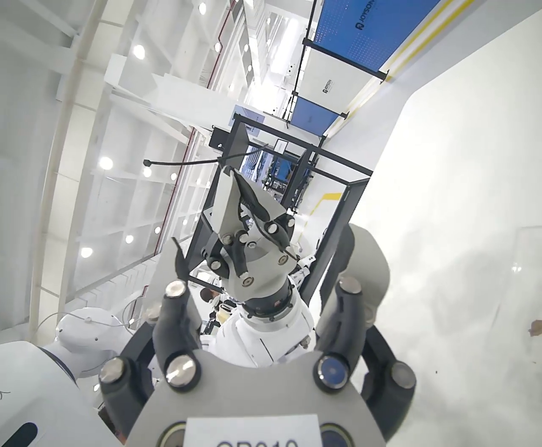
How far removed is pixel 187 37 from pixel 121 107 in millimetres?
1799

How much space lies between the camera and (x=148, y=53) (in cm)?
282.2

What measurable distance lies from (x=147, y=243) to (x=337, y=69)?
204.91 inches

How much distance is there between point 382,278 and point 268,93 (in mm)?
6021

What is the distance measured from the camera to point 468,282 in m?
0.20

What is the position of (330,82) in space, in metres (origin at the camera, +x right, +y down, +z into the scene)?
(0.924, -2.055, 2.827)

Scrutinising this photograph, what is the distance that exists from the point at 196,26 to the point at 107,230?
158.86 inches

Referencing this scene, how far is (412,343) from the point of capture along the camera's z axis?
233mm

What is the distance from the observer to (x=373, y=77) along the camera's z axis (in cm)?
250.4

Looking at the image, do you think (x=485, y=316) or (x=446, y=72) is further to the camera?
(x=446, y=72)

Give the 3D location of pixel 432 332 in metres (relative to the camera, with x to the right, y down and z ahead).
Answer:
(0.183, 0.118, 0.214)

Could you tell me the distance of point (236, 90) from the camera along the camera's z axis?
5.03 meters

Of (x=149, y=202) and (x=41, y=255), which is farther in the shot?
(x=149, y=202)

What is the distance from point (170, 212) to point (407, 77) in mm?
5126

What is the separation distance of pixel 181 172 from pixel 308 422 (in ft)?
17.89

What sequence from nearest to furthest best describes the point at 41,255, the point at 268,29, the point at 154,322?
1. the point at 154,322
2. the point at 41,255
3. the point at 268,29

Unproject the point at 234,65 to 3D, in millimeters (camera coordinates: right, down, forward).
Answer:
(-762, -3778, 4642)

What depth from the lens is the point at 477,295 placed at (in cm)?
18.3

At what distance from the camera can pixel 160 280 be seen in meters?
0.09

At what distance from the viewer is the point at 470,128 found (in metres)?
0.26

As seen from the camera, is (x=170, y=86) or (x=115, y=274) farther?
(x=115, y=274)

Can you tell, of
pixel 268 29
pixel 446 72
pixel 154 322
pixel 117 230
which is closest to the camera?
pixel 154 322

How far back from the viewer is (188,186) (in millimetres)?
5128
